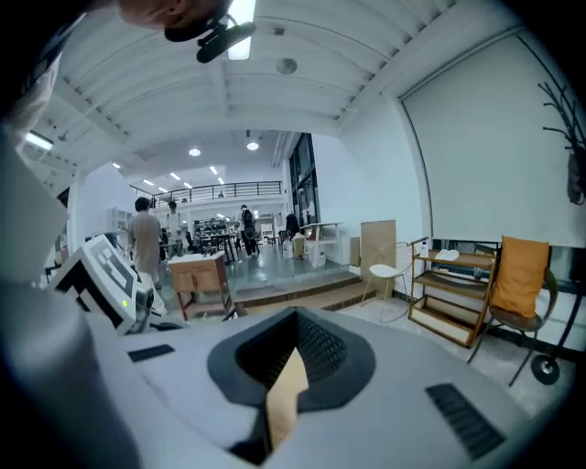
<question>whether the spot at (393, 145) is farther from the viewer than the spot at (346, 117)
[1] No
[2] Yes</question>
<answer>[1]</answer>
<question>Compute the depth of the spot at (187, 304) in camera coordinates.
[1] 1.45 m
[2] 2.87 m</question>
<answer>[1]</answer>
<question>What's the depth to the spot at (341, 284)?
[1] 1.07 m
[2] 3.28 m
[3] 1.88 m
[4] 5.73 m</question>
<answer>[3]</answer>
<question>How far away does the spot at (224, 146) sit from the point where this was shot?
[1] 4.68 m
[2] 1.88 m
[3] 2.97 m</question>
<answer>[1]</answer>
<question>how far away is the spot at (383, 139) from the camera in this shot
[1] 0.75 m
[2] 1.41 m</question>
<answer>[2]</answer>
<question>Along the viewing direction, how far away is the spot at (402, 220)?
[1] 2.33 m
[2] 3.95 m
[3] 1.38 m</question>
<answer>[3]</answer>
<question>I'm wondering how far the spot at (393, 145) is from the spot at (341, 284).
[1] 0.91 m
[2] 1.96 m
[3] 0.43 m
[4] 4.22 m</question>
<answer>[2]</answer>
